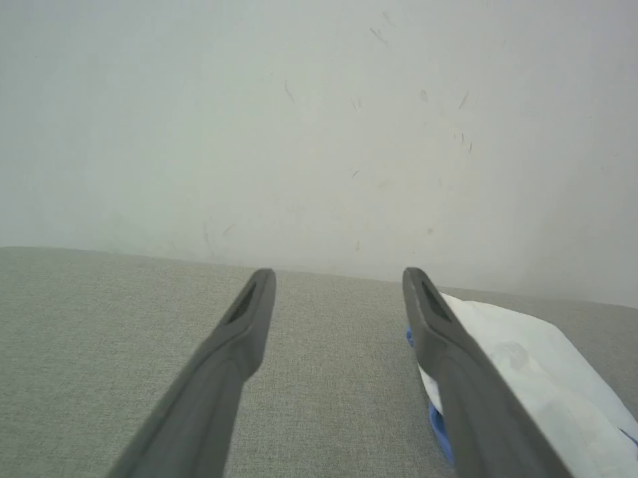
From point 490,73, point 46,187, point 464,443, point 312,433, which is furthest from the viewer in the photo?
point 46,187

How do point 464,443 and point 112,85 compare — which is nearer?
point 464,443

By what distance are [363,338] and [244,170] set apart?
33.8 centimetres

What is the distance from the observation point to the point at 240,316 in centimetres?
8.7

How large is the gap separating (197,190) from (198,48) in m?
0.210

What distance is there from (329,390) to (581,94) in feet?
1.860

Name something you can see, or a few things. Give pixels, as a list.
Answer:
- garment [545,385]

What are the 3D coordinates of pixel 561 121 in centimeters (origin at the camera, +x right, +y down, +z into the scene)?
(38.8, -19.0, 47.9)

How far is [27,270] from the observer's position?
1.257 feet

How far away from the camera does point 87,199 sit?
1.845 ft

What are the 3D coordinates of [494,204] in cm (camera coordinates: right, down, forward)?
(30.9, -6.1, 54.8)

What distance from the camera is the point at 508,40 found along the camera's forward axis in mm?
432

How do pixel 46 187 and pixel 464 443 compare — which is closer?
pixel 464 443

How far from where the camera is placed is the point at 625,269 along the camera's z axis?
1.999 feet

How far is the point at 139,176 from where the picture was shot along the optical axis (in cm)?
54.3

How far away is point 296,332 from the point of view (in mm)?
322

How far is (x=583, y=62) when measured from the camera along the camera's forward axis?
1.439 ft

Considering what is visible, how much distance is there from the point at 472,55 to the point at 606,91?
23.4 centimetres
